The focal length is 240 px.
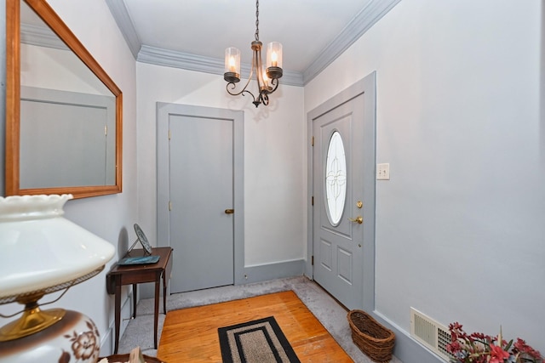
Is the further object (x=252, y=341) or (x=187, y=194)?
(x=187, y=194)

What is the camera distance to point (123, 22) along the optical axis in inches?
78.0

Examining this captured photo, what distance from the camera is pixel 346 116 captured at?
7.59 ft

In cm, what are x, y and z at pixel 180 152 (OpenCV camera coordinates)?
(-101, -32, 268)

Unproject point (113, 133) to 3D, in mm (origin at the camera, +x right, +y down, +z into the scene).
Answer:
(-1134, -347, 1738)

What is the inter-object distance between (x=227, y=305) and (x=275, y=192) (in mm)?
1358

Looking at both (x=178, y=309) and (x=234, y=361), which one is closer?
(x=234, y=361)

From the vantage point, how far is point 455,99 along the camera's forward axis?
1.37 metres

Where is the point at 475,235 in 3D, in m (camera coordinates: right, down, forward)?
(1.07, 0.28, 1.28)

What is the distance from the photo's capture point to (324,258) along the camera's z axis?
2.72 metres

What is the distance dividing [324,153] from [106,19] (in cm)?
216

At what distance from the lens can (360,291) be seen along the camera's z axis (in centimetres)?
213

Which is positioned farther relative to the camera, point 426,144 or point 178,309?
point 178,309

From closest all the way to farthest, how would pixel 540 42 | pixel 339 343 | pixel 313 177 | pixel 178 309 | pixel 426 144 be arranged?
pixel 540 42 → pixel 426 144 → pixel 339 343 → pixel 178 309 → pixel 313 177

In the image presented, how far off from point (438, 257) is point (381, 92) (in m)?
1.22

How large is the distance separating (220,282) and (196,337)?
0.89 m

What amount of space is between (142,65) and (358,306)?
3169 mm

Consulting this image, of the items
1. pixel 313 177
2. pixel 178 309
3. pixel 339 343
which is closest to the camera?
pixel 339 343

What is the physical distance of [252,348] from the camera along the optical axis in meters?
1.82

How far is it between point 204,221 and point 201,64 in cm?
177

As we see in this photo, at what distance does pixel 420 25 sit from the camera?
1.56 metres

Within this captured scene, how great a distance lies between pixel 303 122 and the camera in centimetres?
317

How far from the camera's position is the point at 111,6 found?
1750 mm
